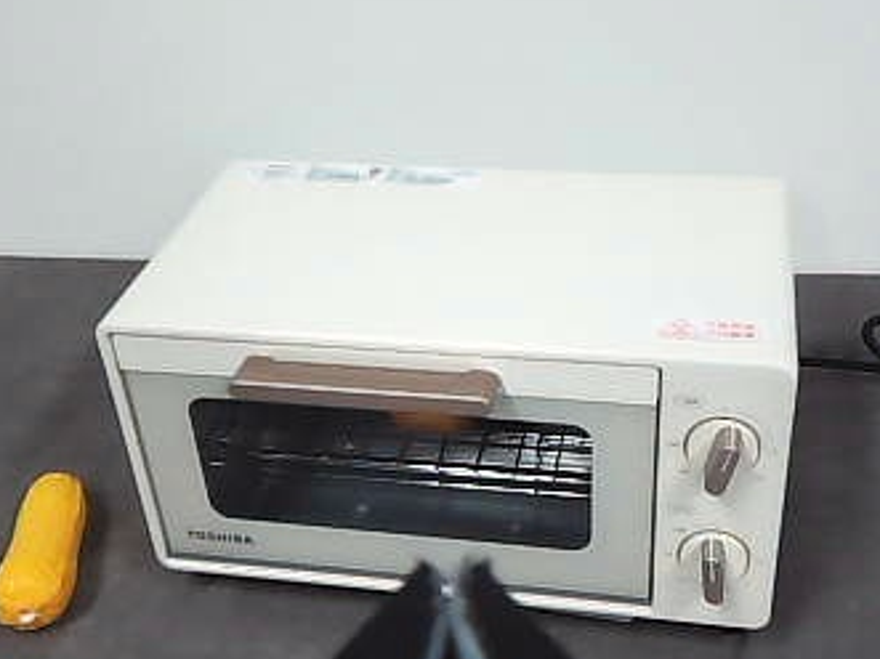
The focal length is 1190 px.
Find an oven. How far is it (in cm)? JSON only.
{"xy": [466, 267], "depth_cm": 65.1}
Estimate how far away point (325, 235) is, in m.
0.687
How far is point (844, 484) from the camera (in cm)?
79.5
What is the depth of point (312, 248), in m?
0.676
